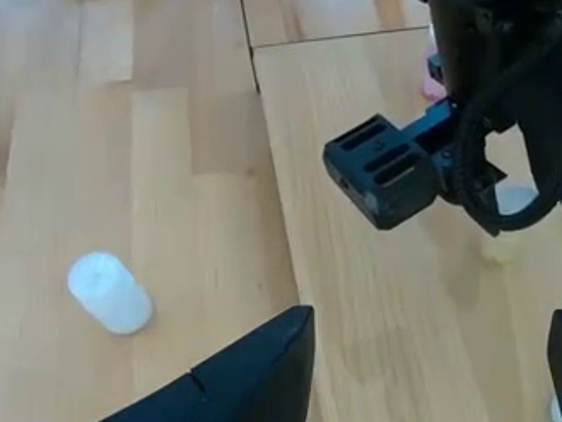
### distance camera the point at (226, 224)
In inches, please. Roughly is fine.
17 in

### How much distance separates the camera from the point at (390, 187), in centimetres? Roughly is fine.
22 cm

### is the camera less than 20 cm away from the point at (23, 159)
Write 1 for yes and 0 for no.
0

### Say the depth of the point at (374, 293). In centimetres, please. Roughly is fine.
35 cm

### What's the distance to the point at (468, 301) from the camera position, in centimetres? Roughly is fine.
34 cm

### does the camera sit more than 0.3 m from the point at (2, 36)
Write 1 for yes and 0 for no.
1

